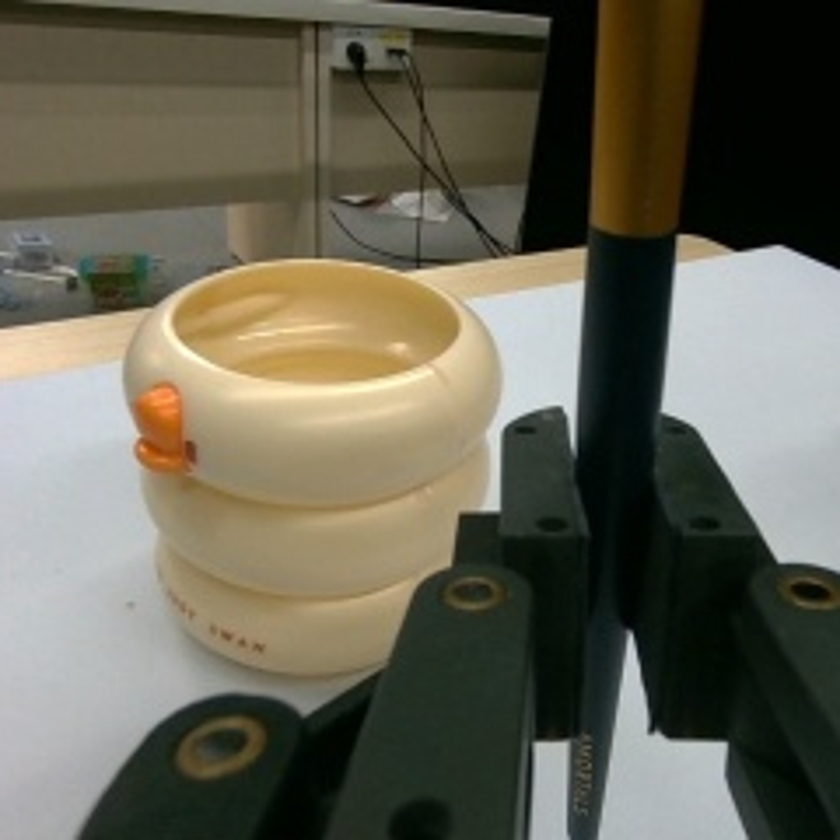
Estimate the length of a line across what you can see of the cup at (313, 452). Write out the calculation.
Real size ≈ 12.9 cm
Edges: (313, 260), (313, 673)
Size in the image = 673 - 260 = 413 px
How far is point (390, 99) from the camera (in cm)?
163.1
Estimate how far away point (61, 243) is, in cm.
206.2
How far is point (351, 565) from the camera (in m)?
0.202
